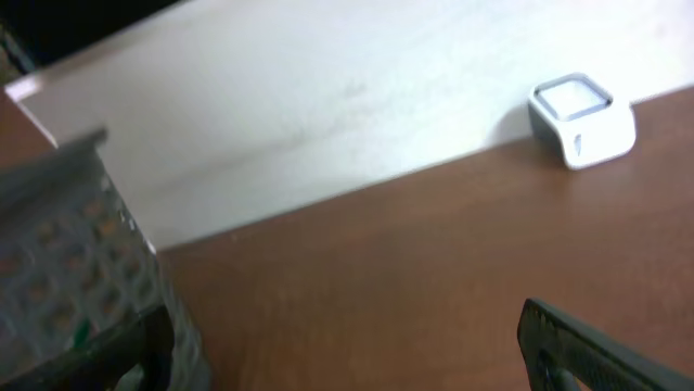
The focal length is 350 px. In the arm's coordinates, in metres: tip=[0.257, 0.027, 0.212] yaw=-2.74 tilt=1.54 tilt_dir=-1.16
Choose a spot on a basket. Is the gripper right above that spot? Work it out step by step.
Basket: pixel (65, 270)
Spot straight below the gripper: below the picture
Offset right in the picture ≈ -0.221 m
Offset up in the picture ≈ 0.125 m
Picture right, in the arm's axes = (cos(yaw), sin(yaw)) = (cos(-2.74), sin(-2.74)) = (-0.920, -0.391)
Picture up, in the arm's axes = (-sin(yaw), cos(yaw)) = (0.391, -0.920)
Move = offset right * picture right + offset up * picture up = -0.221 * (-0.920, -0.391) + 0.125 * (0.391, -0.920) = (0.252, -0.029) m
Target = tip + move = (0.257, 0.027) + (0.252, -0.029) = (0.509, -0.002) m
Distance to move = sqrt(0.252^2 + (-0.029)^2) = 0.254 m
Lined up (within 0.02 m)? 0.254 >= 0.02, so no
